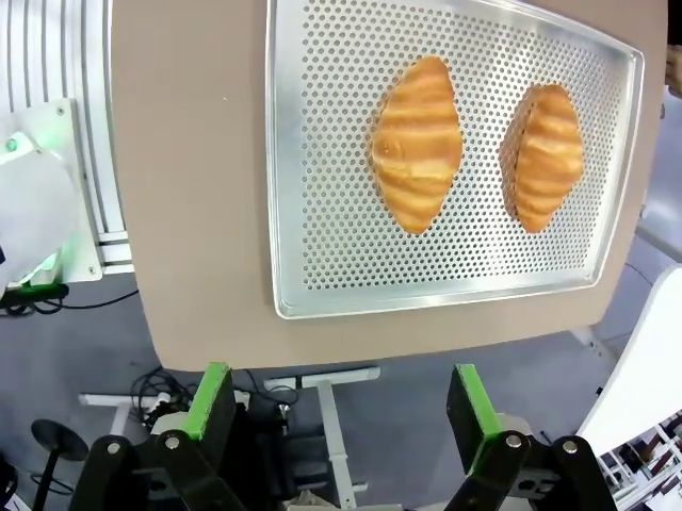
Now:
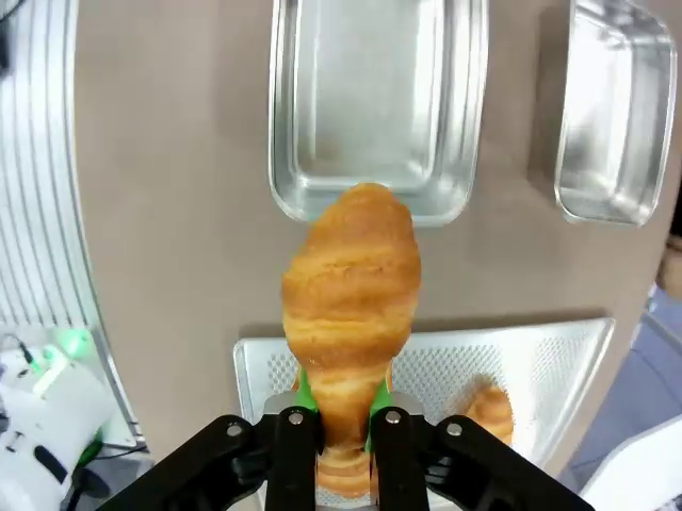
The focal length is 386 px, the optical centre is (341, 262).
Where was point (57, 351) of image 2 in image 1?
[23, 138]
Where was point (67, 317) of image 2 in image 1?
[44, 95]
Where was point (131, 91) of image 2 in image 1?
out of view
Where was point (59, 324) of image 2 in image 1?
[32, 106]
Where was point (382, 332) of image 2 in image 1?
moved
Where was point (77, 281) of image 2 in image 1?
[66, 43]
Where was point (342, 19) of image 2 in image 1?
out of view
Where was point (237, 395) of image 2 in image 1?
[259, 60]
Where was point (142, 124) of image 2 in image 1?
out of view
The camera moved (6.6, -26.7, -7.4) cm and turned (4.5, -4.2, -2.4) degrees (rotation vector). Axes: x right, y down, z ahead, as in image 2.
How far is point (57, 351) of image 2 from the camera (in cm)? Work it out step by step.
Match in image 1: (23, 138)
Lens distortion: too large to triangulate
Depth by eye ≈ 44.5 cm
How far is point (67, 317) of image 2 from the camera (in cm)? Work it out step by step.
Match in image 1: (44, 95)
Lens distortion: too large to triangulate
Depth by eye ≈ 44.7 cm
